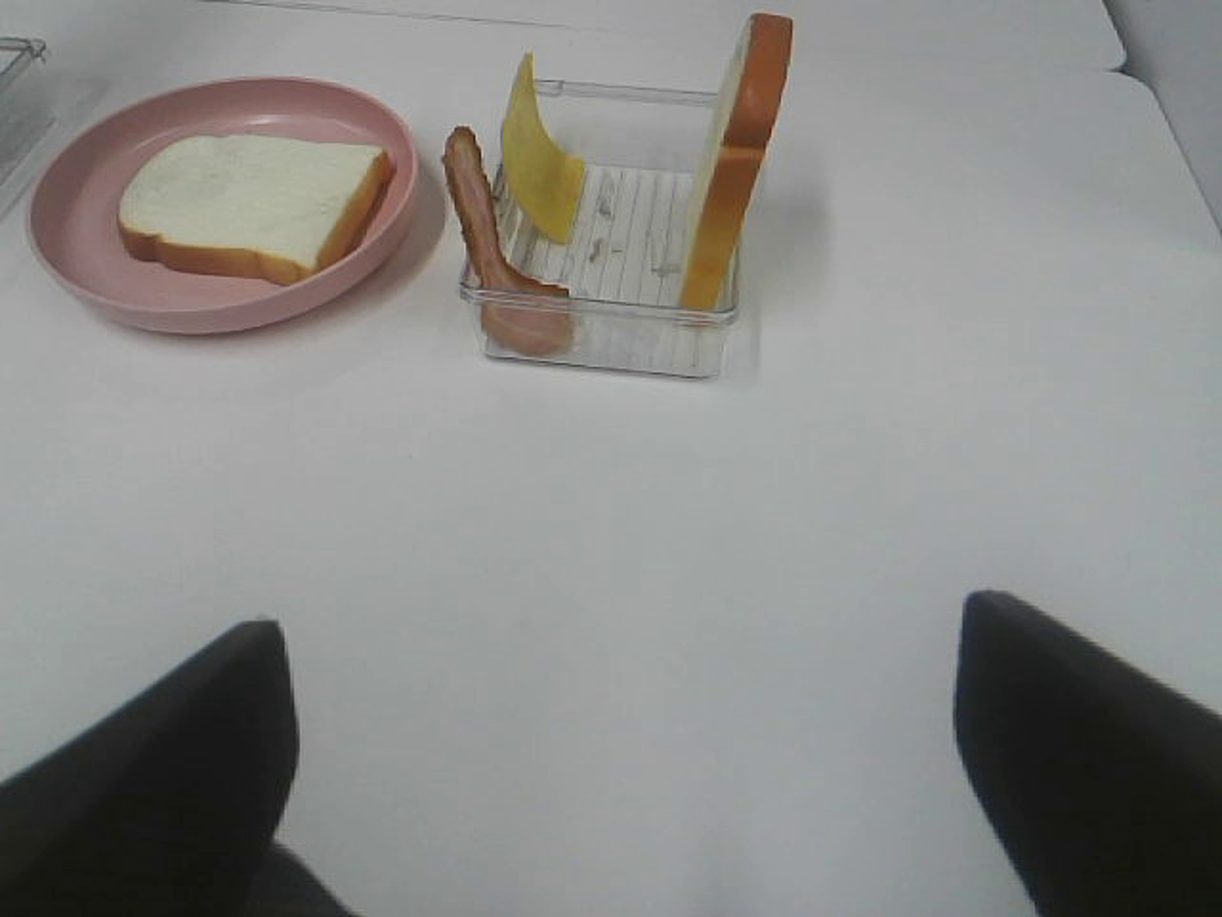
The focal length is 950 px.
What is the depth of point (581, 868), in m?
0.332
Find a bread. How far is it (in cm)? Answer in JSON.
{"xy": [239, 205], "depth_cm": 51.4}
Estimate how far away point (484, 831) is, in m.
0.340
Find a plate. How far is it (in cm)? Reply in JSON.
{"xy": [73, 209], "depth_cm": 53.2}
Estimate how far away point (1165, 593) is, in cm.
40.4
